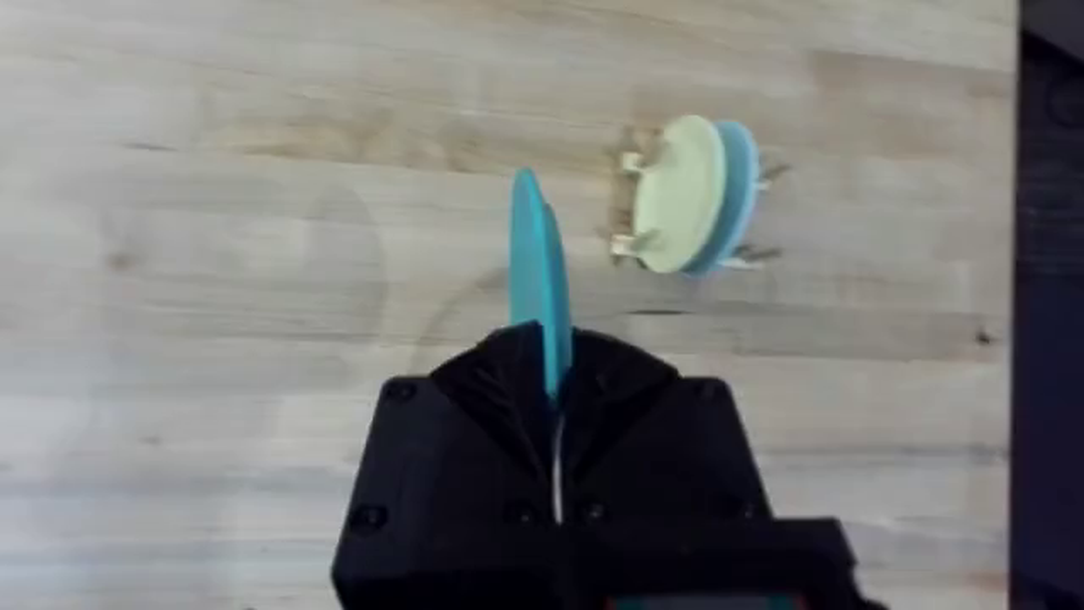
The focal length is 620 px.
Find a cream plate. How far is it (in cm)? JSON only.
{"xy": [674, 192], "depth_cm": 45.4}
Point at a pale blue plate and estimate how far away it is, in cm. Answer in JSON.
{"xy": [737, 192], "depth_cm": 41.1}
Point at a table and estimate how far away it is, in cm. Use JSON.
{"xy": [254, 255], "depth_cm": 46.1}
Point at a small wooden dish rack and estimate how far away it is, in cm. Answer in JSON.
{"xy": [636, 207], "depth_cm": 50.4}
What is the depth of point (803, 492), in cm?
53.0
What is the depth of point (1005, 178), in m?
0.578
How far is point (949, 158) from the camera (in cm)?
56.8
